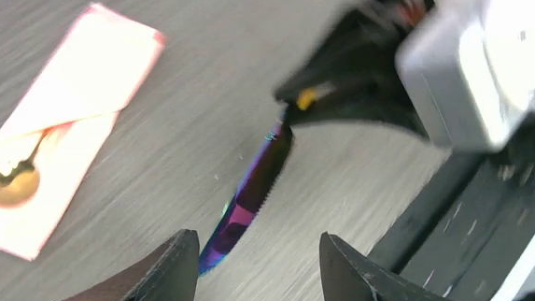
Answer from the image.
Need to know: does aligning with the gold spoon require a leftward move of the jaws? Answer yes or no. Yes
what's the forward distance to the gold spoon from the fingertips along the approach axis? Approximately 123 millimetres
